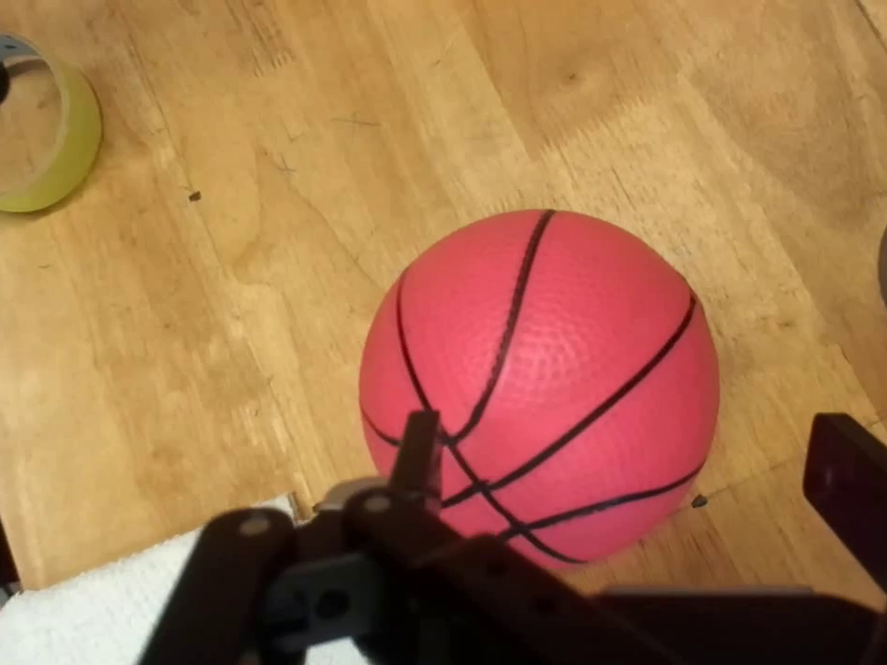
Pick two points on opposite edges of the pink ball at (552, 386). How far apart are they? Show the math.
Physical size ~ 11.5 cm
Endpoints: (383, 299), (704, 465)
Size in the image = sqrt((704 - 383)**2 + (465 - 299)**2) = 361 px
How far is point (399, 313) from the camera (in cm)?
21.1
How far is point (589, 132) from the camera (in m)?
0.302
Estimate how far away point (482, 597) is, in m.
0.086
